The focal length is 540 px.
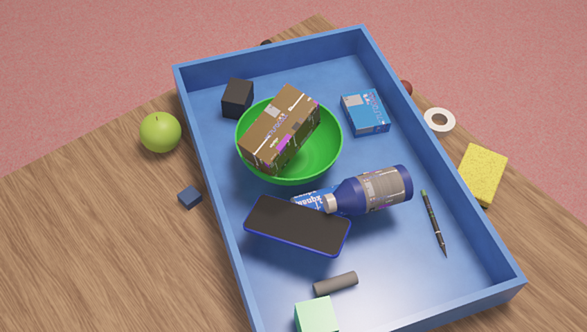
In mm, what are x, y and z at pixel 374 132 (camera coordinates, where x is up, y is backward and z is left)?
(64, -1039, -154)

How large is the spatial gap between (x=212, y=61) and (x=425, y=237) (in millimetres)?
513

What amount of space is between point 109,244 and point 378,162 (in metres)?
0.494

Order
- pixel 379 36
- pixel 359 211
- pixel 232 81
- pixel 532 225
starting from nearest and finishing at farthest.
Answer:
pixel 359 211
pixel 532 225
pixel 232 81
pixel 379 36

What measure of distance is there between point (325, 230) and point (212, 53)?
63.36 inches

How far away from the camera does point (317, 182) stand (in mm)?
978

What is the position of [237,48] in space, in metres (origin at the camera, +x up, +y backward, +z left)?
(0.502, -2.317, 0.240)

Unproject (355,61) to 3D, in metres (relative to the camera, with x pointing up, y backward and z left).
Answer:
(0.224, -1.161, -0.132)

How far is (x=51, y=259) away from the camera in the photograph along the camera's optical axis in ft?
2.879

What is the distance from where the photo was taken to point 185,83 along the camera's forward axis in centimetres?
107.0

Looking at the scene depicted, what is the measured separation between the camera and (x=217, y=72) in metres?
1.077

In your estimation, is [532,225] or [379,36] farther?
[379,36]

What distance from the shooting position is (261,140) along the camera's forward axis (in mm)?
865

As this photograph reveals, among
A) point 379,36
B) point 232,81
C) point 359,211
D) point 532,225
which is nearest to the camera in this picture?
point 359,211

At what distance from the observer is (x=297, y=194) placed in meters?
0.961

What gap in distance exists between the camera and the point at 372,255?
89.7 cm

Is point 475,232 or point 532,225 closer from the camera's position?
point 475,232

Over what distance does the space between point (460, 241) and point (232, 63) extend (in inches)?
21.30

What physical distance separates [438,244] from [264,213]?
298 mm

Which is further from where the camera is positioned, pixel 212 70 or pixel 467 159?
pixel 212 70

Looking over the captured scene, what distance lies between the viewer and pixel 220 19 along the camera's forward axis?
2.422m

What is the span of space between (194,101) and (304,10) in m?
1.530

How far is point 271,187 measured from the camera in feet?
3.178
